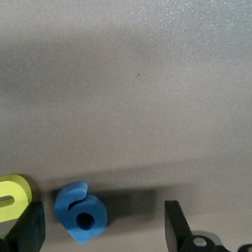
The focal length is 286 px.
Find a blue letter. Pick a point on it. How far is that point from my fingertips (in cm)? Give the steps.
Where the fingertips would meet: at (104, 211), depth ≈ 16.4 cm
Blue letter: at (80, 211), depth ≈ 15.5 cm
Ahead = object depth - fingertip depth = 15.5 - 16.4 = -0.9 cm
Right of the fingertips ≈ -1.2 cm
Down from the fingertips ≈ -0.3 cm
Straight-line distance = √(ahead² + right² + down²) = √((-0.9)² + (-1.2)² + (-0.3)²) = 1.5 cm
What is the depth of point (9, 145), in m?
0.151
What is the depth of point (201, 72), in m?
0.148
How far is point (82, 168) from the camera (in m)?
0.157
